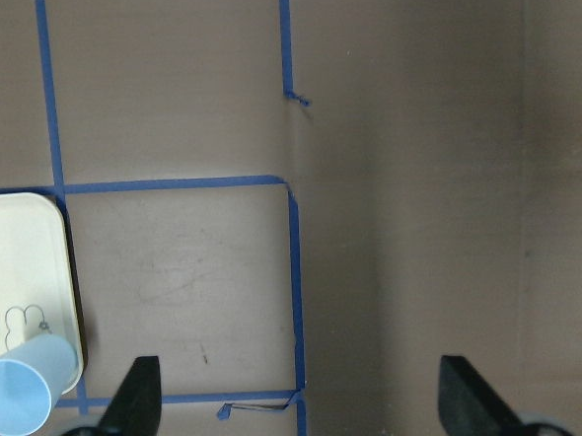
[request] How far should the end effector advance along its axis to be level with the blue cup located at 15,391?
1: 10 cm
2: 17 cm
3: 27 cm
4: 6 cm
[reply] 3
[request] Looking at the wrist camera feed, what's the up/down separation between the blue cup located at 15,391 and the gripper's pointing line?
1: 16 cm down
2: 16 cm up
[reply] 1
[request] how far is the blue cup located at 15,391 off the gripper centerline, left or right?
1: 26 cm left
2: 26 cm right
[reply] 1
